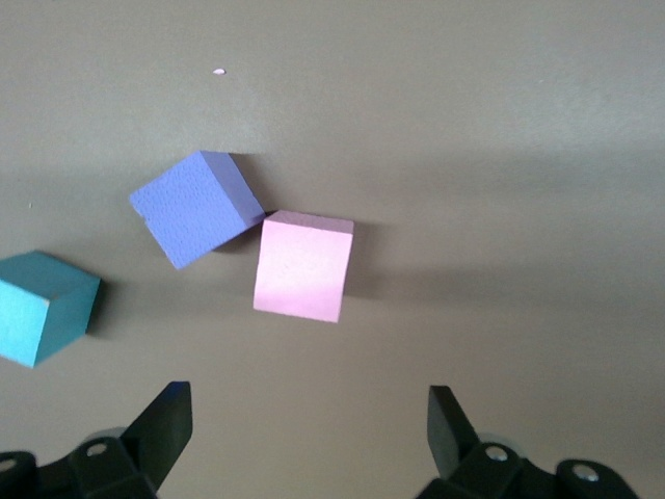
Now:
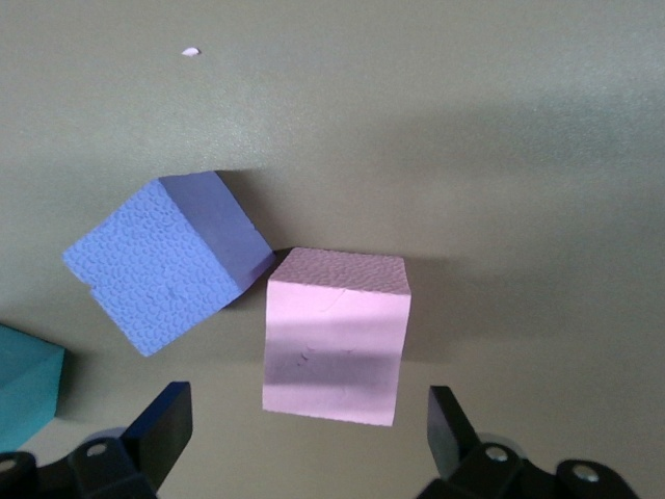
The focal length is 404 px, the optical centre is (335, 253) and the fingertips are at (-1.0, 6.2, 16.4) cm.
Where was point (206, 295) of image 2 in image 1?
[223, 228]
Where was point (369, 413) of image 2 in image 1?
[323, 312]
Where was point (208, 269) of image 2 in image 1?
[226, 211]
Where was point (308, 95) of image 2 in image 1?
[296, 106]
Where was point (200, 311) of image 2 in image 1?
[218, 238]
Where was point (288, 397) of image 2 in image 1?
[270, 298]
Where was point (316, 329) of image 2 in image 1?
[292, 253]
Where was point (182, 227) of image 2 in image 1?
[212, 182]
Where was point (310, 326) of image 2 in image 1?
[288, 251]
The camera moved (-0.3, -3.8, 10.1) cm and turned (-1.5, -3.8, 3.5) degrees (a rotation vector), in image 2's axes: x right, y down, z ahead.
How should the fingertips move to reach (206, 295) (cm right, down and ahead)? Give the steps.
Match in image 1: (223, 228)
Lens distortion: small
Without the rotation = (223, 228) rotated by (1.5, 3.8, -3.5) degrees = (250, 224)
Shift in y = 224 - 295 = -71 px
Pixels from centre = 224 - 253 = -29 px
Depth = (focal length · move down - pixels from centre · move ahead) / shift = (404 · (-3.8) - (-29) · 10.1) / (-71) = (-1535.2 - (-292.9)) / (-71) = -1242.3 / (-71) = 17.5 cm
Right of the camera = (x - centre x) · depth / focal length = (206 - 335) · 17.5 / 404 = -5.6 cm
Down from the camera = (y - centre y) · depth / focal length = (295 - 253) · 17.5 / 404 = 1.8 cm
From the fingertips = (right, down, depth) - fingertips = (-5.6, 1.8, 17.5) - (-1.0, 6.2, 16.4) = (-4.6, -4.4, 1.1) cm
Is that point where the fingertips would close? no
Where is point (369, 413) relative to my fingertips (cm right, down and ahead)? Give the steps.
Match in image 1: (323, 312)
Lens distortion: small
Without the rotation = (323, 312) rotated by (1.5, 3.8, -3.5) degrees = (353, 301)
Shift in y = 301 - 413 = -112 px
Pixels from centre = 301 - 253 = 48 px
Depth = (focal length · move down - pixels from centre · move ahead) / shift = (404 · (-3.8) - 48 · 10.1) / (-112) = (-1535.2 - 484.8) / (-112) = -2020 / (-112) = 18.0 cm
Right of the camera = (x - centre x) · depth / focal length = (369 - 335) · 18.0 / 404 = 1.5 cm
Down from the camera = (y - centre y) · depth / focal length = (413 - 253) · 18.0 / 404 = 7.1 cm
From the fingertips = (right, down, depth) - fingertips = (1.5, 7.1, 18.0) - (-1.0, 6.2, 16.4) = (2.5, 0.9, 1.6) cm
Is that point where the fingertips would close? maybe
